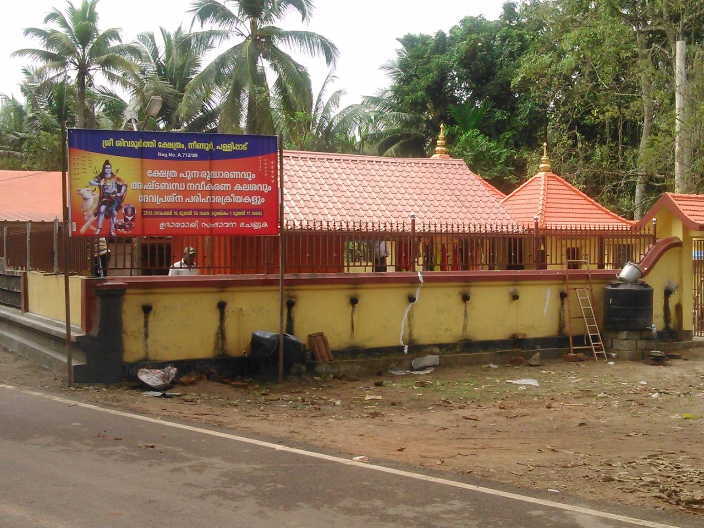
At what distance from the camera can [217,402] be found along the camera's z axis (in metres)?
10.2

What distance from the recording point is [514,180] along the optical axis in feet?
106

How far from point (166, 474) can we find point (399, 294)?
6.93 meters

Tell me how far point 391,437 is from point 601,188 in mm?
22361

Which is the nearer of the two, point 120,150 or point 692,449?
point 692,449

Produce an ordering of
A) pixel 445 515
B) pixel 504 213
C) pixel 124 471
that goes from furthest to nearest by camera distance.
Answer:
pixel 504 213, pixel 124 471, pixel 445 515

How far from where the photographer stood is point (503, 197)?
72.9 ft

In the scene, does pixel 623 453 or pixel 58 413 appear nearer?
pixel 623 453

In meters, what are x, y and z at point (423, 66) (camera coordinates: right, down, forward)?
(3.15, -8.70, 35.30)

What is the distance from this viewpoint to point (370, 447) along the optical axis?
311 inches

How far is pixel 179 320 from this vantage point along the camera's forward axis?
11287 millimetres

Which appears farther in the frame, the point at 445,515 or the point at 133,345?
the point at 133,345

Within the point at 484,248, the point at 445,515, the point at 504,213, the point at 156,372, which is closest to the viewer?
the point at 445,515

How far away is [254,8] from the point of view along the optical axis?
2871cm

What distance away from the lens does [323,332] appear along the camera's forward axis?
12360 mm

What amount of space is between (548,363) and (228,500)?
922 cm

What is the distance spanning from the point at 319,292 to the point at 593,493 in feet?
21.9

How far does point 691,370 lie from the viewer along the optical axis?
13.4 meters

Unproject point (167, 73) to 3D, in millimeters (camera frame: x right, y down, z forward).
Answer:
(-8725, -9033, 38135)

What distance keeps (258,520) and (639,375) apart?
9.10 metres

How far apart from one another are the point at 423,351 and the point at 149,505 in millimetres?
7926

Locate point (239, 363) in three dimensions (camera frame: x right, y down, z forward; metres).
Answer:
(-1.65, 1.45, 11.72)

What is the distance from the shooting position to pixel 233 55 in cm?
2872
